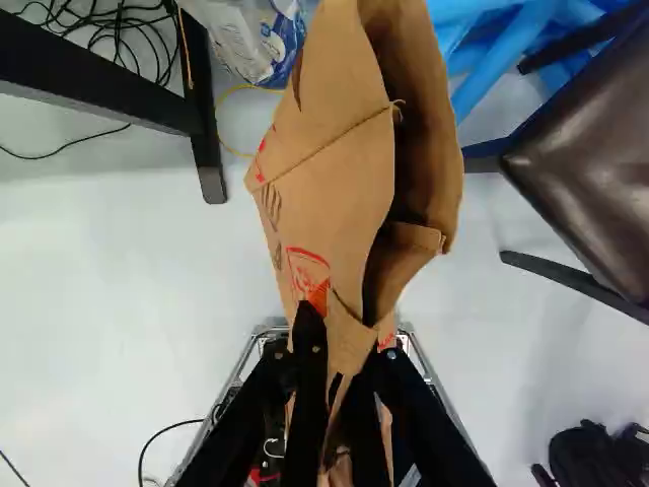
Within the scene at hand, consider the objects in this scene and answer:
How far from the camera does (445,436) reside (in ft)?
0.286

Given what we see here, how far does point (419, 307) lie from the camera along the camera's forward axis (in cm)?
89.6

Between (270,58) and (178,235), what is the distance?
0.612 metres

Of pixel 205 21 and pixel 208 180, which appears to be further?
pixel 208 180

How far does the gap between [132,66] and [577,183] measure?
1.095 meters

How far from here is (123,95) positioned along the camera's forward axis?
0.404 meters

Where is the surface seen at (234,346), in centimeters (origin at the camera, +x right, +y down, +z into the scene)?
(-38.7, 36.3, 95.3)

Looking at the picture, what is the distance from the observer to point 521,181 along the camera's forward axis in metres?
0.370

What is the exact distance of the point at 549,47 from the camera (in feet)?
1.864

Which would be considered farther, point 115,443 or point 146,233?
point 115,443

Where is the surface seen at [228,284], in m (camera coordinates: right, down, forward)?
(-0.379, 0.110, 0.879)

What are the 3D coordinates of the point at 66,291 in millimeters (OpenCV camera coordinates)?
(-1010, 141, 894)

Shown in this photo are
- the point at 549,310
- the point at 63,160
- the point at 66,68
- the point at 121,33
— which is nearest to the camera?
the point at 66,68

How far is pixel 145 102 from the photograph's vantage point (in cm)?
45.3

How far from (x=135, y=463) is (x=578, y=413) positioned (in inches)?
82.05

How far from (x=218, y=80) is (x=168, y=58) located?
14.8 centimetres

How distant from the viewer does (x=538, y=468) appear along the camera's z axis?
1119 millimetres

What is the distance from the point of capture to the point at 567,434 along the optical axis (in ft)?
3.422

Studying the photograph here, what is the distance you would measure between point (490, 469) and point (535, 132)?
1.524 meters

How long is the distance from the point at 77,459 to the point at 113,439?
0.299m

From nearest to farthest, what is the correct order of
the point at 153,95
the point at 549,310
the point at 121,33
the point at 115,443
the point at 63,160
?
the point at 153,95, the point at 121,33, the point at 63,160, the point at 549,310, the point at 115,443

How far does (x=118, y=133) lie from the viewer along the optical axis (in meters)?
0.734

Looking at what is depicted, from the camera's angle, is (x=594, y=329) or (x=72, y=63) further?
(x=594, y=329)
